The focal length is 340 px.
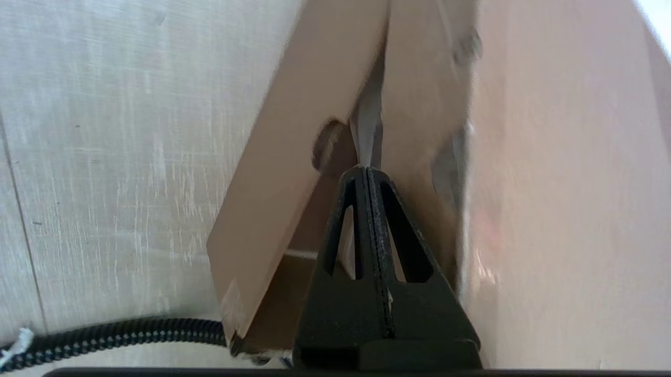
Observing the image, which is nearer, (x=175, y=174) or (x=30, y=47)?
(x=30, y=47)

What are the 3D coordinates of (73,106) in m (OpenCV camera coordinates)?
(-0.186, -0.061, 0.242)

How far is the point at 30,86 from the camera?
0.744ft

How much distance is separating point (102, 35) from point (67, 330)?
26.1cm

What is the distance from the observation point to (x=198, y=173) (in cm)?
30.3

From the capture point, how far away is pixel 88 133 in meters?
0.253

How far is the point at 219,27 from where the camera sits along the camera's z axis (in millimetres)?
263

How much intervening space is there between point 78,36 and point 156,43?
0.047 metres

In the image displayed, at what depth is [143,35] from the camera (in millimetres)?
243

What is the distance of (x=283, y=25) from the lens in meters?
0.284

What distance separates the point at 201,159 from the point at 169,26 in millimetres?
107

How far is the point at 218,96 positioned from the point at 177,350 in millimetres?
291

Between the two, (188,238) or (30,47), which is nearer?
(30,47)

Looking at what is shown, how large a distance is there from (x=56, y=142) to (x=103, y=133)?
0.030 metres

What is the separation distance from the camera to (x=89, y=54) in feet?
0.767

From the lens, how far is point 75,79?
0.774 feet

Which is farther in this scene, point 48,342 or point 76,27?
point 48,342

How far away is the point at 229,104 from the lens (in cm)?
29.1

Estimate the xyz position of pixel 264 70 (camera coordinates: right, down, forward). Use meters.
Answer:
(-0.059, -0.104, 0.292)

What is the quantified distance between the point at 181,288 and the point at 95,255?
0.276 feet

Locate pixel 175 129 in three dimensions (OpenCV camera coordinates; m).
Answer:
(-0.130, -0.051, 0.280)
